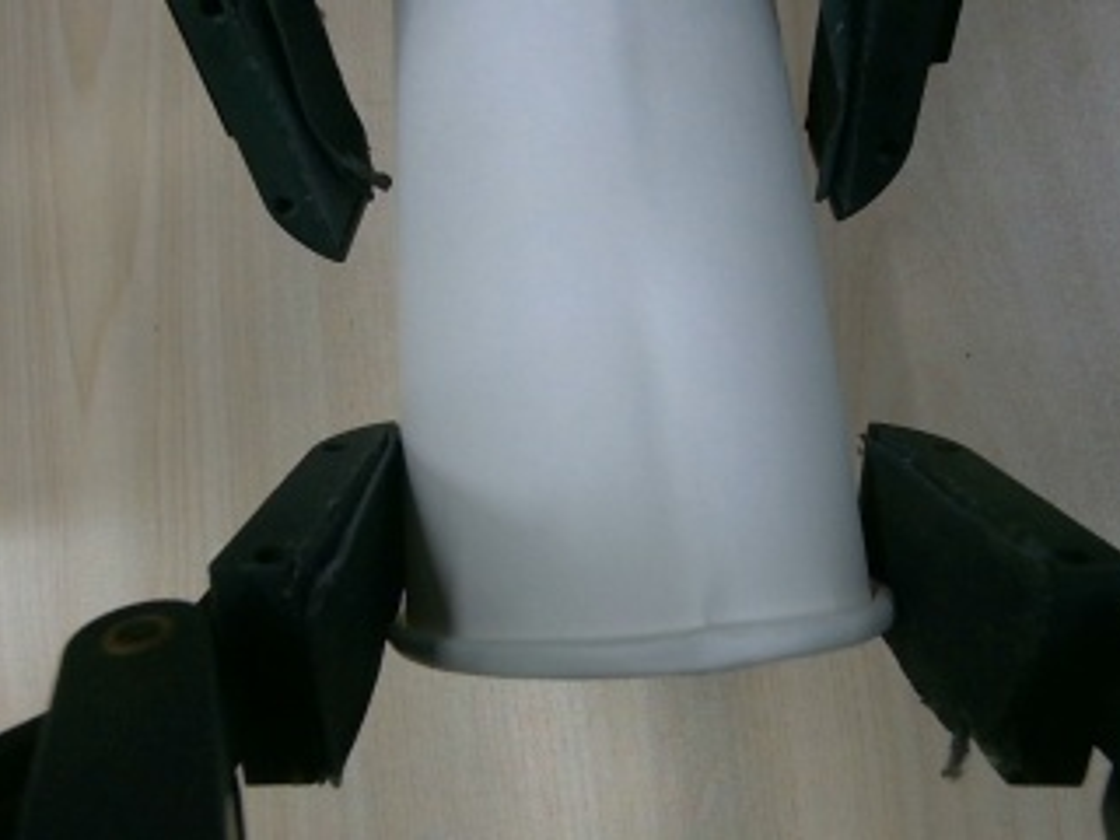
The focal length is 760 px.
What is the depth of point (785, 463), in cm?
7.6
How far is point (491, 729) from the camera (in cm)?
16.2
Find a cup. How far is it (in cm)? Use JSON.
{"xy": [617, 351], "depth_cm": 7.1}
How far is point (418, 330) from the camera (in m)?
0.083
